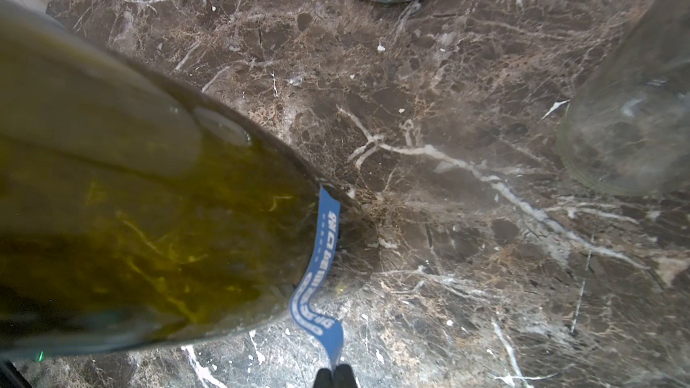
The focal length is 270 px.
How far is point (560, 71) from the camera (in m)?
0.183
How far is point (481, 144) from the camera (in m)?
0.195
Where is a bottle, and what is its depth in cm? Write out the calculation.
Position in the image: (639, 131)
Opposite edges: (639, 21), (639, 195)
Apparent size = 195 - 21 = 174 px
Real size ≈ 10.4 cm
Distance = focal length * real size / apparent size = 270 * 10.4 / 174 = 16.1 cm
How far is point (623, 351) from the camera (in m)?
0.158
